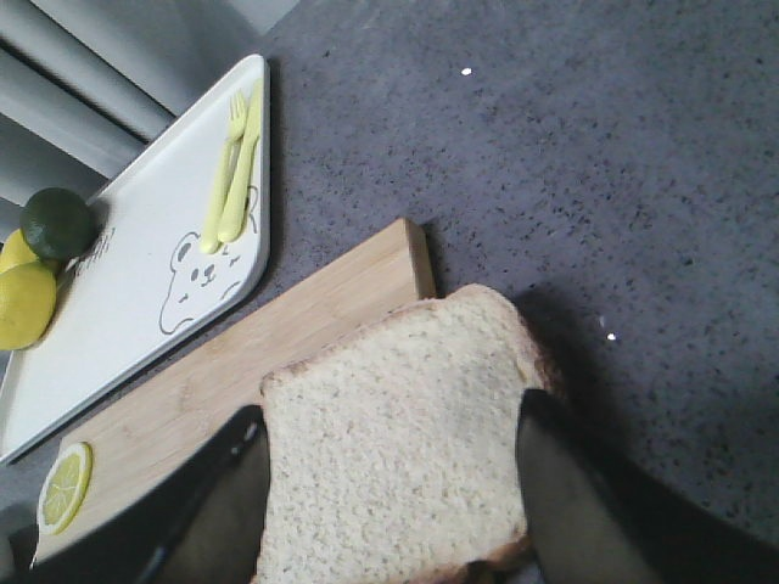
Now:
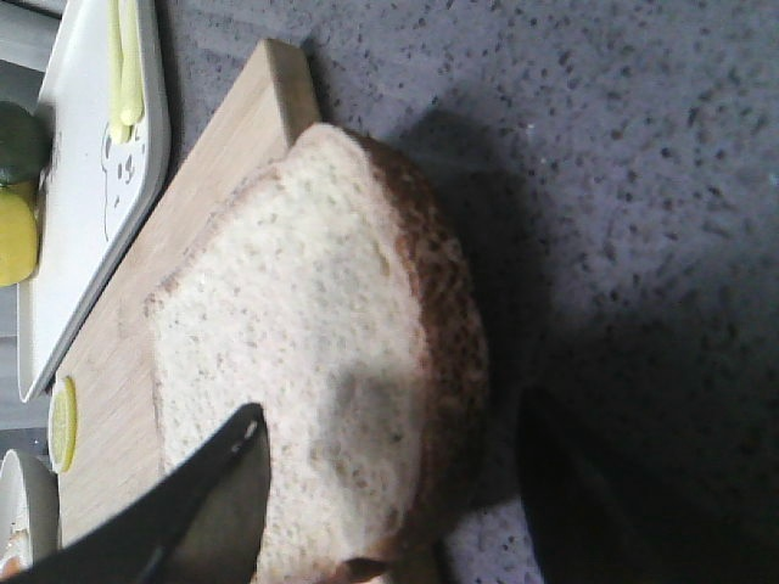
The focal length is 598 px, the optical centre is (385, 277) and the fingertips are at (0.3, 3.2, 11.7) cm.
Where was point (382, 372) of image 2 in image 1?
[514, 440]
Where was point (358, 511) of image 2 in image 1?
[483, 529]
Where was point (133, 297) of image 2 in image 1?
[208, 377]
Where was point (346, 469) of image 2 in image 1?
[474, 503]
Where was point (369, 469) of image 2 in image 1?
[496, 502]
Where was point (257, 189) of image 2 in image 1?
[412, 313]
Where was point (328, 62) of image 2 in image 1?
[443, 242]
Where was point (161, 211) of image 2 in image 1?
[262, 313]
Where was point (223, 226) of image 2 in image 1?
[370, 333]
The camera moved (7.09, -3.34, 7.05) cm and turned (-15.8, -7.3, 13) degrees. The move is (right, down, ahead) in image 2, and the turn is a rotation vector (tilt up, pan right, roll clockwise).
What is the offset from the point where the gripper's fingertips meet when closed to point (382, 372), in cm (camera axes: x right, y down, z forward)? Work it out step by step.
Same point in image 1: (514, 440)
Lens distortion: small
Corrected for the turn = (514, 440) rotated by (15.8, 7.3, -13) degrees = (607, 233)
Disparity in x = 607 - 382 = 225 px
Pixels from centre = 607 - 385 = 222 px
Depth = (focal length * move right - pixels from centre * move ahead) / disparity = (598 * 7.09 - 222 * 7.05) / 225 = (4239.82 - 1565.1) / 225 = 2674.72 / 225 = 11.9 cm
Right of the camera = (x - centre x) * depth / focal length = (382 - 385) * 11.9 / 598 = -0.1 cm
Down from the camera = (y - centre y) * depth / focal length = (372 - 277) * 11.9 / 598 = 1.9 cm
Offset = (right, down, depth) - fingertips = (-0.1, 1.9, 11.9) - (0.3, 3.2, 11.7) = (-0.4, -1.3, 0.2) cm
Between the fingers? maybe
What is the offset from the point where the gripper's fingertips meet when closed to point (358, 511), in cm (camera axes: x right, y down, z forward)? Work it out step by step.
Same point in image 1: (483, 529)
Lens distortion: small
Corrected for the turn = (483, 529) rotated by (15.8, 7.3, -13) degrees = (588, 322)
Disparity in x = 588 - 358 = 230 px
Pixels from centre = 588 - 385 = 203 px
Depth = (focal length * move right - pixels from centre * move ahead) / disparity = (598 * 7.09 - 203 * 7.05) / 230 = (4239.82 - 1431.15) / 230 = 2808.67 / 230 = 12.2 cm
Right of the camera = (x - centre x) * depth / focal length = (358 - 385) * 12.2 / 598 = -0.6 cm
Down from the camera = (y - centre y) * depth / focal length = (511 - 277) * 12.2 / 598 = 4.8 cm
Offset = (right, down, depth) - fingertips = (-0.6, 4.8, 12.2) - (0.3, 3.2, 11.7) = (-0.9, 1.6, 0.5) cm
Between the fingers? maybe
